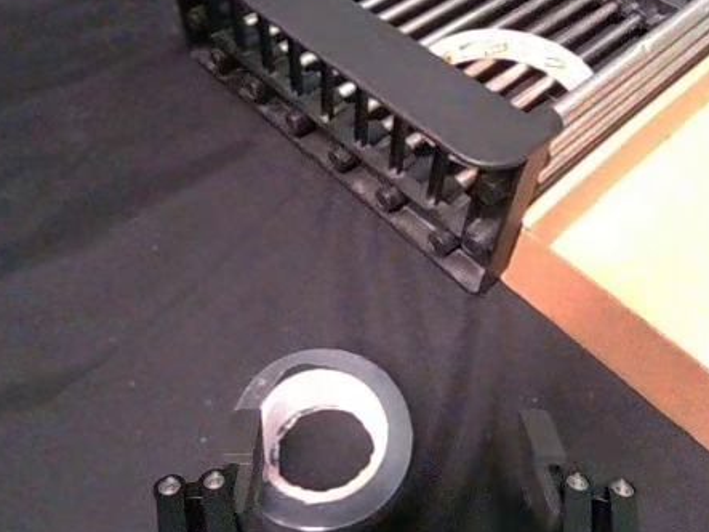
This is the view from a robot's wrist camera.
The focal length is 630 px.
- between the silver tape at (x=320, y=441) and the spot at (x=359, y=268) which is further from camera
- the spot at (x=359, y=268)
- Find the depth of the spot at (x=18, y=271). Measure in centimeters.
- 26.9 centimeters
- When you look at this picture and think about how far things are from the camera, which would you say is nearer, the spot at (x=676, y=388) or the spot at (x=210, y=237)?
- the spot at (x=676, y=388)
- how far away is the spot at (x=194, y=443) from the camera in this shot
Measure in centimeters.
- 22.7 centimeters
- What distance separates the spot at (x=506, y=117) from the camera, in centimeters?
- 19.7 centimeters
- Determine the distance from the silver tape at (x=320, y=441) to the spot at (x=194, y=443). Measure in centimeters.
- 4.5 centimeters
- What depth would a depth sensor at the camera report for the spot at (x=509, y=492), in centimeters?
- 21.7 centimeters
